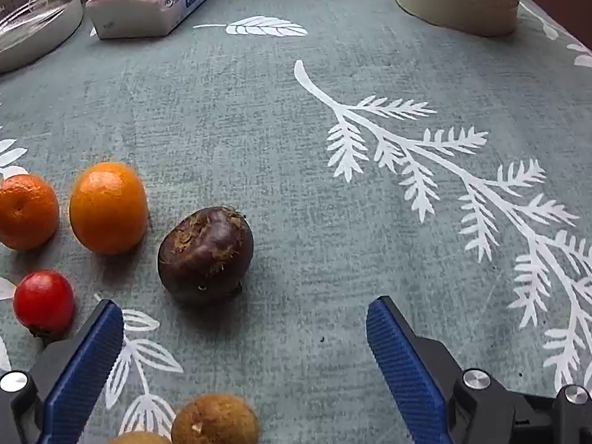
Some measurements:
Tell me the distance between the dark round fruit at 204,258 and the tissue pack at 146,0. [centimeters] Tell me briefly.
Best guess: 27.5 centimetres.
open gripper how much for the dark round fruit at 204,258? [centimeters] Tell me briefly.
Roughly 3.8 centimetres.
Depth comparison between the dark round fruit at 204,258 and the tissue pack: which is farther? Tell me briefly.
The tissue pack, I'd say.
